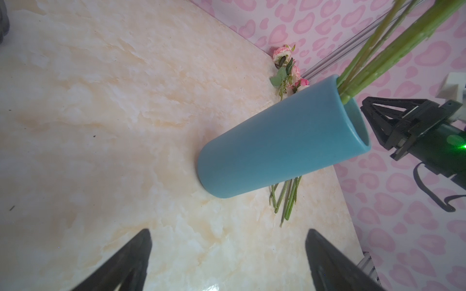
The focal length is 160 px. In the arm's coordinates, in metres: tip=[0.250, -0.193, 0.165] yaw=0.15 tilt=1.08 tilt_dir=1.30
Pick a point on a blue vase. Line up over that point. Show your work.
Blue vase: at (309, 132)
Spot straight below the gripper: (148, 237)
Error right in the picture ≈ 0.068 m
Error up in the picture ≈ 0.077 m
Picture right, in the arm's axes = (cos(yaw), sin(yaw)) = (cos(0.15), sin(0.15)) = (0.989, 0.149)
Picture up, in the arm's axes = (-sin(yaw), cos(yaw)) = (-0.149, 0.989)
Move = error right * picture right + error up * picture up = 0.068 * (0.989, 0.149) + 0.077 * (-0.149, 0.989) = (0.056, 0.086) m
New position = tip + move = (0.250, -0.193) + (0.056, 0.086) = (0.306, -0.107) m
Length of the move = sqrt(0.056^2 + 0.086^2) = 0.103 m
Lined up to begin with (within 0.02 m)? 0.103 >= 0.02, so no
